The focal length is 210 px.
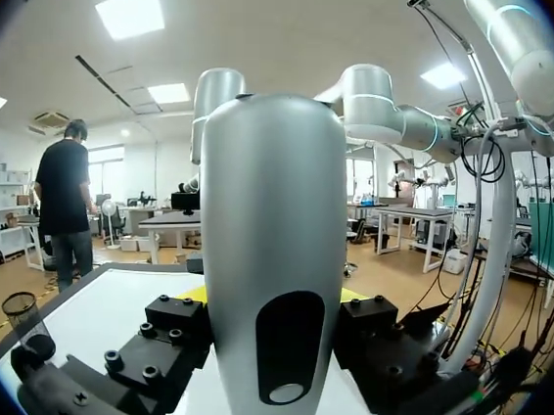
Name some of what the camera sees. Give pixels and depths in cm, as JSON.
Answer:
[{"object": "probe", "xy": [273, 198], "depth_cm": 6.3}]

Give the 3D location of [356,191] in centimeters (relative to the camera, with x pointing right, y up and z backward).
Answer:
(197.2, 40.4, -485.4)

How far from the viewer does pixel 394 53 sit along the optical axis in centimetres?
159.6

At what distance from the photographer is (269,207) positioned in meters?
0.06

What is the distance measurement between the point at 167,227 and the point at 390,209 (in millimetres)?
3019

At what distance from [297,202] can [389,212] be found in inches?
123.96

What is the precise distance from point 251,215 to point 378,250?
3.46m

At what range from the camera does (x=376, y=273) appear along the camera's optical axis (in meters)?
2.30

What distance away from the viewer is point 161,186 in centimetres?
460.2

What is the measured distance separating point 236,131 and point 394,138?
1.543ft

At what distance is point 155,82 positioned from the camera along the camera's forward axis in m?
2.16

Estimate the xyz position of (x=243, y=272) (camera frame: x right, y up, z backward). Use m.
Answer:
(-0.011, -0.021, -0.065)

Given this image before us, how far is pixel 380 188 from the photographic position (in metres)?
5.06

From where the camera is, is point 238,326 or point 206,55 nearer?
point 238,326

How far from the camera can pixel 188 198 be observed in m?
0.33

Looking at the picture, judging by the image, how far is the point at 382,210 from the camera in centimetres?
295.9

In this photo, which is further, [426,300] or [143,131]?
[143,131]

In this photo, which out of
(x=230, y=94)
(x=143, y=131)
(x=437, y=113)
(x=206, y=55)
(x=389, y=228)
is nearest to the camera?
(x=230, y=94)
